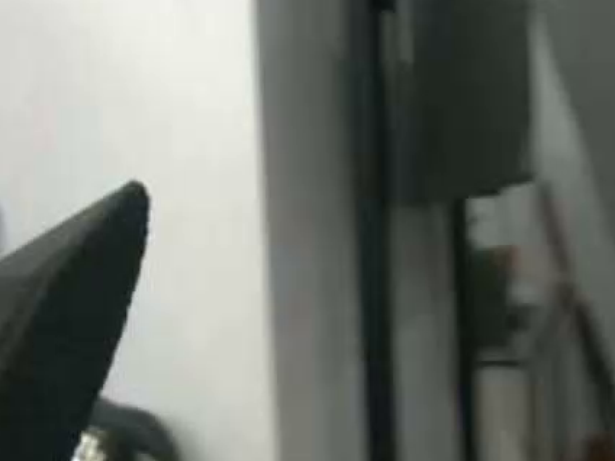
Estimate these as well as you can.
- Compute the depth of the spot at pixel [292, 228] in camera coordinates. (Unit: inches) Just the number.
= 33.6
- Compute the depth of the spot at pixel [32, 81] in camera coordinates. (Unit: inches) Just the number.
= 37.8
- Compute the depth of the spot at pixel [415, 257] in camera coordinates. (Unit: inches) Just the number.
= 39.9
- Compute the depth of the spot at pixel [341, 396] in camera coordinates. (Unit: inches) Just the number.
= 35.8
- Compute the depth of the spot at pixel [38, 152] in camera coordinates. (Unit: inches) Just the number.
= 37.8
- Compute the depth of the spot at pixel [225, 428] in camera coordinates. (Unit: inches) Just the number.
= 34.8
